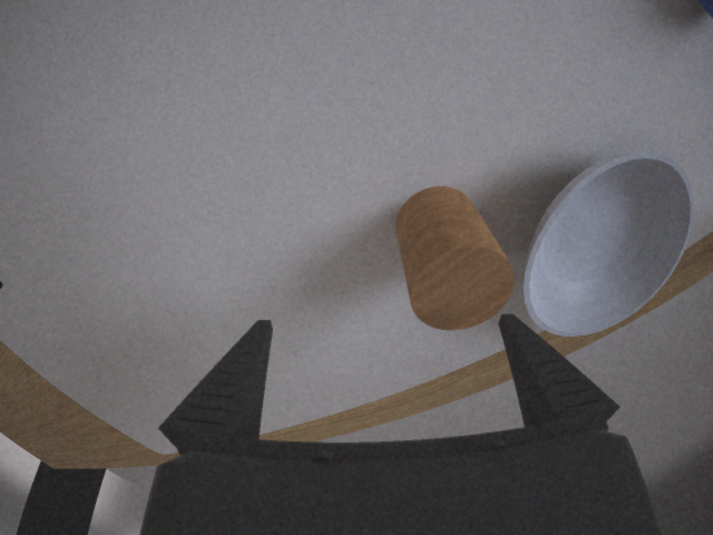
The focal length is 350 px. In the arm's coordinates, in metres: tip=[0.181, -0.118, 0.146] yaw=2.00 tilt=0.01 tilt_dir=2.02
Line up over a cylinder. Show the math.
Cylinder: at (451, 260)
Going straight down, the gripper lands at: (376, 226)
Offset right in the image: about 0.021 m
Offset up in the image: about 0.016 m, ignoring height (the point only appears below the landing spot because of the viewpoint)
Image right, in the arm's axes = (cos(yaw), sin(yaw)) = (cos(2.00), sin(2.00)) = (-0.416, 0.909)
Image up, in the arm's axes = (-sin(yaw), cos(yaw)) = (-0.909, -0.416)
Move = offset right * image right + offset up * image up = 0.021 * (-0.416, 0.909) + 0.016 * (-0.909, -0.416) = (-0.023, 0.012) m
New position = tip + move = (0.181, -0.118) + (-0.023, 0.012) = (0.158, -0.106) m
Distance to move = sqrt((-0.023)^2 + 0.012^2) = 0.026 m
Lined up before moving (within 0.02 m)? 0.026 >= 0.02, so no
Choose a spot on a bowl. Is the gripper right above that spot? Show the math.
Bowl: at (607, 243)
Going straight down, the gripper lands at: (376, 226)
Offset right in the image: about 0.129 m
Offset up in the image: about -0.006 m
Image right, in the arm's axes = (cos(yaw), sin(yaw)) = (cos(2.00), sin(2.00)) = (-0.416, 0.909)
Image up, in the arm's axes = (-sin(yaw), cos(yaw)) = (-0.909, -0.416)
Move = offset right * image right + offset up * image up = 0.129 * (-0.416, 0.909) + (-0.006) * (-0.909, -0.416) = (-0.048, 0.120) m
New position = tip + move = (0.181, -0.118) + (-0.048, 0.120) = (0.133, 0.002) m
Distance to move = sqrt((-0.048)^2 + 0.120^2) = 0.129 m
Lined up (within 0.02 m)? 0.129 >= 0.02, so no
